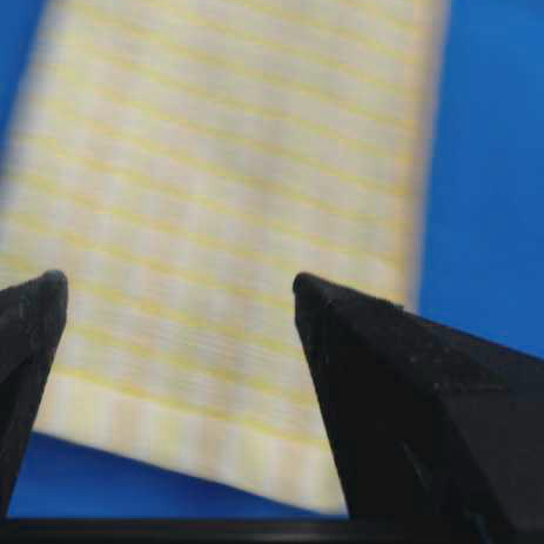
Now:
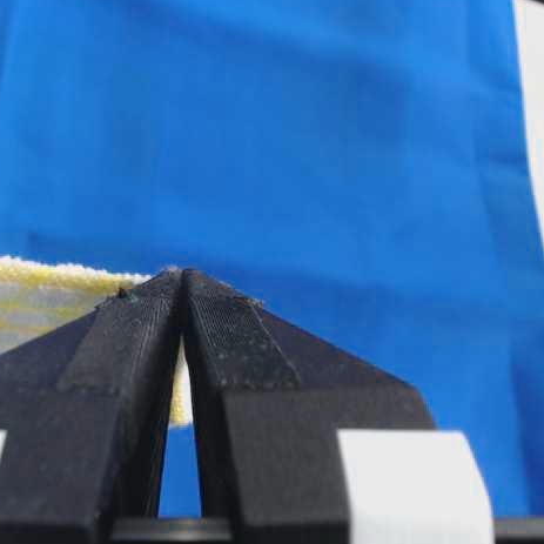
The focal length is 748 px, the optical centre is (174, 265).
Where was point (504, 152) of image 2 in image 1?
out of view
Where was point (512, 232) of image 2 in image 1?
out of view
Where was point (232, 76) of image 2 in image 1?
out of view
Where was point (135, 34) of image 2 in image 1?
out of view
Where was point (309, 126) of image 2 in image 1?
out of view
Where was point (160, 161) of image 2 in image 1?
out of view
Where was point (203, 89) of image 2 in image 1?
out of view
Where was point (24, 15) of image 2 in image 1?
out of view
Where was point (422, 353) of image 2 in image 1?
out of view
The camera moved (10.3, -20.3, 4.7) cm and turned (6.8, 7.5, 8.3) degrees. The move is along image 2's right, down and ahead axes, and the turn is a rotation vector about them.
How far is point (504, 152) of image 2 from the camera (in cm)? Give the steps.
In image 1: out of view, so can't triangulate
Depth by eye ≈ 42.8 cm
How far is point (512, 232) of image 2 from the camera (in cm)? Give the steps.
In image 1: out of view, so can't triangulate
Depth by eye ≈ 40.6 cm
